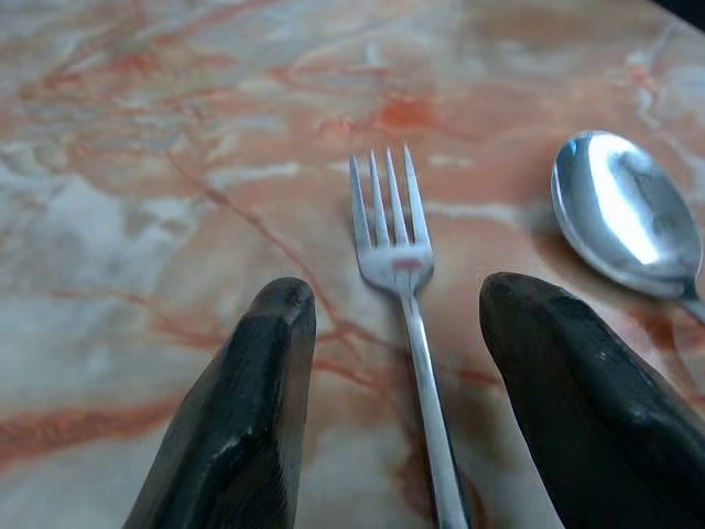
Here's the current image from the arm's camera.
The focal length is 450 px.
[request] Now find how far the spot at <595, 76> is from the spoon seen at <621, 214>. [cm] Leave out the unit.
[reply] 11.8
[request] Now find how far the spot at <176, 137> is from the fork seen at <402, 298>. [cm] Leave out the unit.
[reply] 13.8
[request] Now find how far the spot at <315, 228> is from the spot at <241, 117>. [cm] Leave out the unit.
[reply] 9.1
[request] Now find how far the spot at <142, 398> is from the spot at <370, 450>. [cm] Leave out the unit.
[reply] 6.1
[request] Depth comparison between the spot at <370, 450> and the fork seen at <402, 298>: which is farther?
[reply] fork seen at <402, 298>
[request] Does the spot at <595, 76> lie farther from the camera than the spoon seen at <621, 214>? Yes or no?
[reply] Yes.
